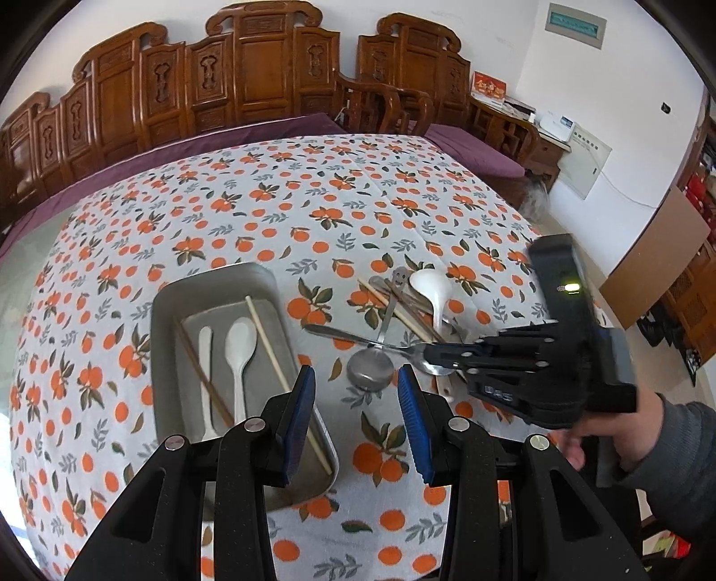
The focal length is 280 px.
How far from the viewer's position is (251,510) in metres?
0.044

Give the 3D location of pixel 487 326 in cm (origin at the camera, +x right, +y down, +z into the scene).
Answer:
(15.6, 2.7, 30.5)

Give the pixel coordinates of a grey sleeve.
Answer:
[662, 447]

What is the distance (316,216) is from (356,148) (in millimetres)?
313

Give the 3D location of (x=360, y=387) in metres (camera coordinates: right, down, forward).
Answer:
(0.003, 0.076, 0.244)

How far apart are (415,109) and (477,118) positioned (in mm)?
684

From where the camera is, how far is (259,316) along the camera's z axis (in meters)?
0.272

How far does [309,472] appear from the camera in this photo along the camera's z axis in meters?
0.193

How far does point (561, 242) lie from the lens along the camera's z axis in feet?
0.377

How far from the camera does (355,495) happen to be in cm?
18.4

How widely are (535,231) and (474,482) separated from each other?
0.580 m

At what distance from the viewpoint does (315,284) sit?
0.310 meters

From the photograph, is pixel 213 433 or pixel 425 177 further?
pixel 425 177

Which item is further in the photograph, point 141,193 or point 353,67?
point 353,67

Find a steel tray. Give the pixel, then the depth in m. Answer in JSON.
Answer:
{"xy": [167, 313], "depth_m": 0.225}

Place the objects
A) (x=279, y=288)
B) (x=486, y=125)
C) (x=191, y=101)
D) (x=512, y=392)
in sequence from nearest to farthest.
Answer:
(x=512, y=392)
(x=279, y=288)
(x=191, y=101)
(x=486, y=125)

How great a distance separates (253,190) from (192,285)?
0.258 m

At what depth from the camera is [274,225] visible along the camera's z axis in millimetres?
365

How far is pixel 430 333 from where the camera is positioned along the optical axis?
28.9 centimetres
